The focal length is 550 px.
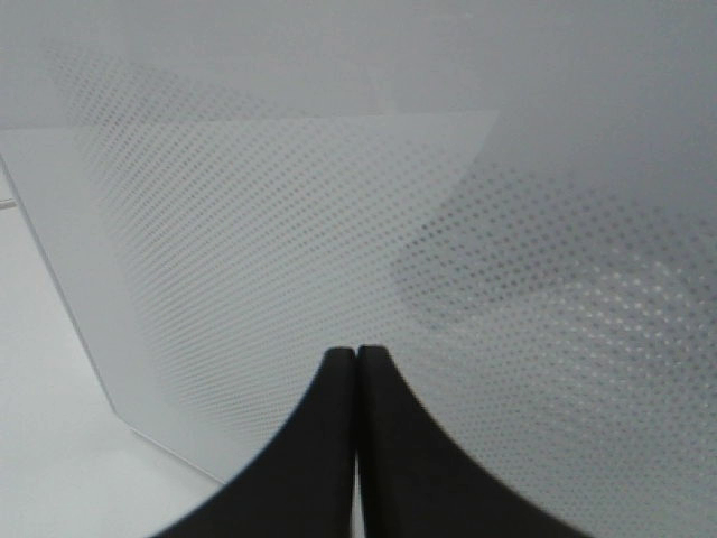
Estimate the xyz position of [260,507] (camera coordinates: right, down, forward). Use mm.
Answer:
(-11, 30, 64)

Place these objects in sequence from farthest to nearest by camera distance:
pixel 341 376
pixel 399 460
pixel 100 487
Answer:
pixel 100 487 → pixel 341 376 → pixel 399 460

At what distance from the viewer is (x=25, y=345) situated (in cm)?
34.2

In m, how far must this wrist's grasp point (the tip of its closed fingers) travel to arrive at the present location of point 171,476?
0.200

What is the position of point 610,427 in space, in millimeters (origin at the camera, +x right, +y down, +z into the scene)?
(62, 45, 137)

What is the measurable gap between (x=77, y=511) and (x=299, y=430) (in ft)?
0.790

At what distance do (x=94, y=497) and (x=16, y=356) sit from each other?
11.6 cm

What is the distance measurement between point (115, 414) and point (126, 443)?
0.016m

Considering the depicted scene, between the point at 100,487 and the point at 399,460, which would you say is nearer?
the point at 399,460

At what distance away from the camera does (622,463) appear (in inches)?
5.47

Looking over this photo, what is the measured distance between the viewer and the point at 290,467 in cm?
7.3

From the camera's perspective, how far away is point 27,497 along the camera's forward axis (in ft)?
0.887

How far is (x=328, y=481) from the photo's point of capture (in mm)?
70

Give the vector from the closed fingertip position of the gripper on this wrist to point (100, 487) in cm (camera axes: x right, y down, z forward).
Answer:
(-12.6, 8.7, 15.3)

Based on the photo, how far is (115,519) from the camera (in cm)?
26.2

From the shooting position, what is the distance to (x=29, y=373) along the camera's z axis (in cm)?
32.6

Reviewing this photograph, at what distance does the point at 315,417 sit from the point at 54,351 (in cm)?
30.9

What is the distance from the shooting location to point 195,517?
0.202 ft

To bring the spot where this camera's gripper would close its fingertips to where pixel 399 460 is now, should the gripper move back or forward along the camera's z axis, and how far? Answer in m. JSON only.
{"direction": "back", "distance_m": 0.046}

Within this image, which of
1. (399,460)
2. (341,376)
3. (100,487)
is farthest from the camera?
(100,487)

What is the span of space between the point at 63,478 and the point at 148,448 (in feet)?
0.135

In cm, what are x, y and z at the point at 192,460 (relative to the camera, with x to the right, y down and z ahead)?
(-8.0, 10.5, 27.2)

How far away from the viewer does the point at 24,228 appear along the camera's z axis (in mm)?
432
